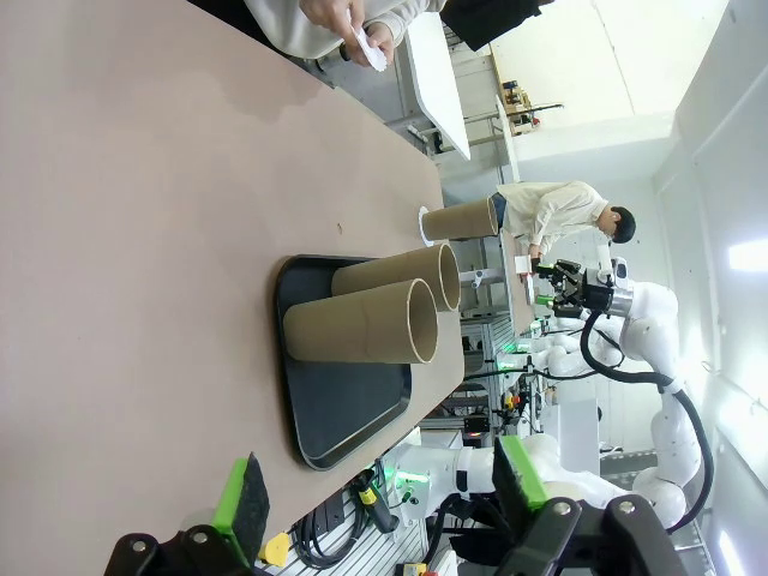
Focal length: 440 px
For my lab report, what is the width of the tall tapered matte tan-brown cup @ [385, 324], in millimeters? 71
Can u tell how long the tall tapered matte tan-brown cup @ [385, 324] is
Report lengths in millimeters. 169
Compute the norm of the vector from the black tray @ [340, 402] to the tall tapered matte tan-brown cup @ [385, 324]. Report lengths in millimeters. 208
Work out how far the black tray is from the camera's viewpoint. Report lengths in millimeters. 570
